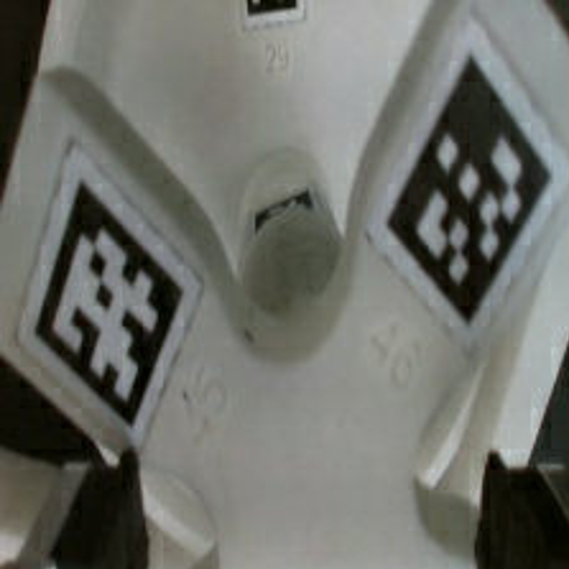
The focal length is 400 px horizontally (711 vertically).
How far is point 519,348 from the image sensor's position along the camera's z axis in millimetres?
183

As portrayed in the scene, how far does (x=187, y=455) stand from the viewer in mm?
77

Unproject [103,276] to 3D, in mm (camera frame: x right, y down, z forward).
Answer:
(-31, -1, 71)

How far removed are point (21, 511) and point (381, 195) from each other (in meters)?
0.18

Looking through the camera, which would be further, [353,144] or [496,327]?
[353,144]

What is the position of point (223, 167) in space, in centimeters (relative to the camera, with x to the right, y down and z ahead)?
(-2.7, -3.0, 18.0)

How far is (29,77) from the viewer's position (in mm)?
168

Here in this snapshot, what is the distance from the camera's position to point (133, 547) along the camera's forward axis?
0.07 m

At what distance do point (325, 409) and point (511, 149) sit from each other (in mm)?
42

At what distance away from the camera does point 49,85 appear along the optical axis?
64mm

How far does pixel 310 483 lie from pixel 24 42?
0.16 metres

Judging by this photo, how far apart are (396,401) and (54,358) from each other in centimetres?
6.3

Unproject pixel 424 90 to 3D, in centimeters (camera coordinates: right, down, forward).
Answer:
(2.3, -1.8, 6.6)

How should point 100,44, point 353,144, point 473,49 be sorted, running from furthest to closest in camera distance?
point 353,144 → point 100,44 → point 473,49

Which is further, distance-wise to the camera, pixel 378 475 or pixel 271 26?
pixel 271 26

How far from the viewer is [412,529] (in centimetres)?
8.5

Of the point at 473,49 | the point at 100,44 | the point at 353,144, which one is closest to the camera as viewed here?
the point at 473,49

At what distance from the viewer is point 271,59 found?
0.565 feet

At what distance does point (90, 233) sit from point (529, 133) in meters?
0.07

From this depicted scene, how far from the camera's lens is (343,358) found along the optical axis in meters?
0.08

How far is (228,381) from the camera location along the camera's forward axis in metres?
0.08

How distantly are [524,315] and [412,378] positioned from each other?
5.28 inches

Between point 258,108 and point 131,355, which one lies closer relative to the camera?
point 131,355
